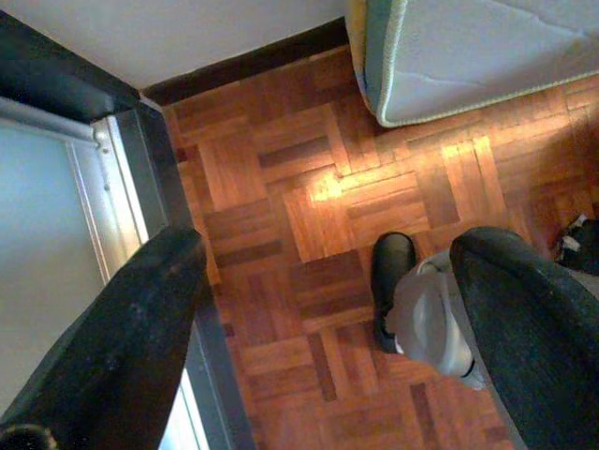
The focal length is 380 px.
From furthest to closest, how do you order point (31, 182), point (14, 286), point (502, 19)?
1. point (31, 182)
2. point (14, 286)
3. point (502, 19)

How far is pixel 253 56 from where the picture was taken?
0.59m

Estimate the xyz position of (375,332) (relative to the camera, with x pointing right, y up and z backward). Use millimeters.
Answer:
(121, -178, -636)

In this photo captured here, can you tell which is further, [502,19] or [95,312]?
[502,19]

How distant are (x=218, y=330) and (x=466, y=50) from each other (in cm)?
55.3

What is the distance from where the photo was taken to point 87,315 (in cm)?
6.4

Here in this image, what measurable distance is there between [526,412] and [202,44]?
55.4 cm

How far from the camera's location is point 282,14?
0.50 metres

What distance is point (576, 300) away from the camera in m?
0.06

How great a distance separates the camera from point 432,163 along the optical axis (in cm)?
61.9

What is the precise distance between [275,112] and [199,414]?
0.50 meters

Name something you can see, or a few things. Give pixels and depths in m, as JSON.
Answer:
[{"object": "parquet floor", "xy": [309, 215], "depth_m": 0.649}]

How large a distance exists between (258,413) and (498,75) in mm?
644

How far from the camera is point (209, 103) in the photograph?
2.176 feet

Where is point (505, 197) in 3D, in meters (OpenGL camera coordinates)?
(0.325, 0.044, -0.609)

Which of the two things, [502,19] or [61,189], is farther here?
[61,189]

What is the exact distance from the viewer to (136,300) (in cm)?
6.5

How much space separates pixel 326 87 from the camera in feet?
2.07
